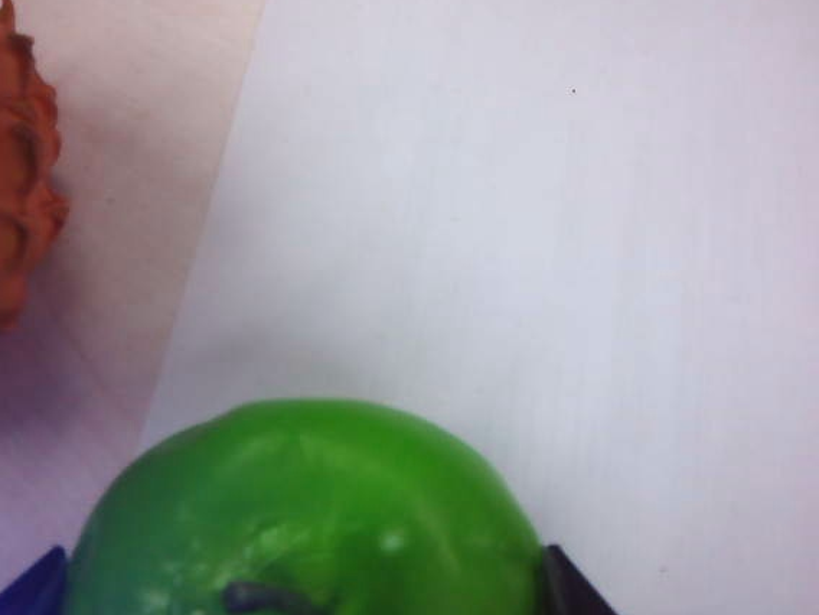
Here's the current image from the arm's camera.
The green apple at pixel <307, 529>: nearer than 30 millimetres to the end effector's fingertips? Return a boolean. True
